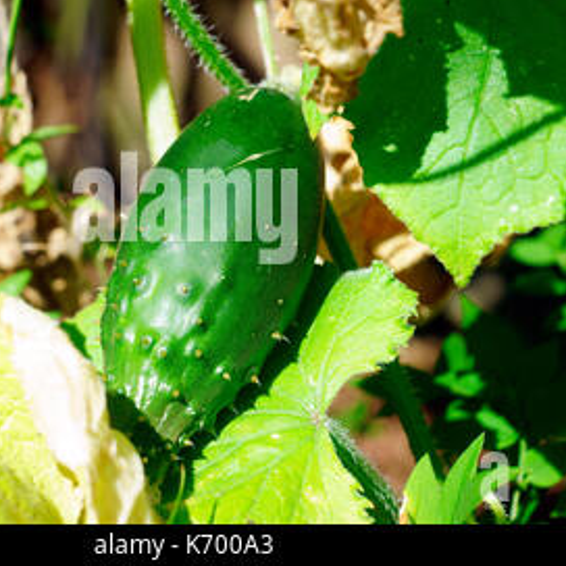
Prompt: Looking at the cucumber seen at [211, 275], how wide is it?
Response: About 1.9 inches

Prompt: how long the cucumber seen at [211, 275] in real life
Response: About 3.7 inches

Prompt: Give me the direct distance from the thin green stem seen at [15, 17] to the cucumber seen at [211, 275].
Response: About 5.3 inches

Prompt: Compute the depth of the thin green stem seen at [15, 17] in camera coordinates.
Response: About 18.3 inches

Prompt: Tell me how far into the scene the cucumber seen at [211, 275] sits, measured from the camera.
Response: About 14.8 inches

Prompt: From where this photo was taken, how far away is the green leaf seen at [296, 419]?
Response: About 15.0 inches

